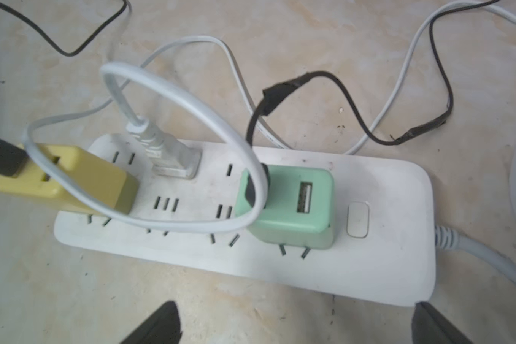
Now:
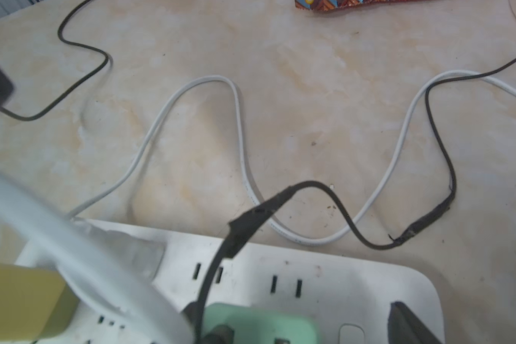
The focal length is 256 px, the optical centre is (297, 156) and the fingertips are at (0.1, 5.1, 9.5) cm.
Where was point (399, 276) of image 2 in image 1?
[399, 168]
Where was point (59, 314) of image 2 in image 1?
[125, 196]
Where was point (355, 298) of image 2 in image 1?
[362, 184]
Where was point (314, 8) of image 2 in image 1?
out of view
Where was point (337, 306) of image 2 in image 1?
[346, 189]
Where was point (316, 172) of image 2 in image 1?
[327, 98]
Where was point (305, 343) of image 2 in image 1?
[324, 186]
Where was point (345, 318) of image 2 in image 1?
[353, 197]
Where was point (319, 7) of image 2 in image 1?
out of view
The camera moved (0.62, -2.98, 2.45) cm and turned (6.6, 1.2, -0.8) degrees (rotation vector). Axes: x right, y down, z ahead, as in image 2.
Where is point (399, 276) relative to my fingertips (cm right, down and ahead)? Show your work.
Match in image 1: (399, 168)
Lens distortion: small, but non-square pixels can throw off triangulation
Estimated depth ≈ 12.4 cm
Right of the camera ≈ 5.0 cm
Down from the camera ≈ 5.4 cm
Offset = (right, down, depth) − fingertips = (5.0, 5.4, 12.4) − (0.1, 5.1, 9.5) = (4.9, 0.3, 2.9) cm
Would the fingertips close on that exact spot? no
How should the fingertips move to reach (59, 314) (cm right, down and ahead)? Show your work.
Match in image 1: (125, 196)
Lens distortion: small, but non-square pixels can throw off triangulation
Estimated depth ≈ 12.0 cm
Right of the camera ≈ -11.2 cm
Down from the camera ≈ 6.9 cm
Offset = (right, down, depth) − fingertips = (-11.2, 6.9, 12.0) − (0.1, 5.1, 9.5) = (-11.3, 1.8, 2.5) cm
Would the fingertips close on that exact spot? no
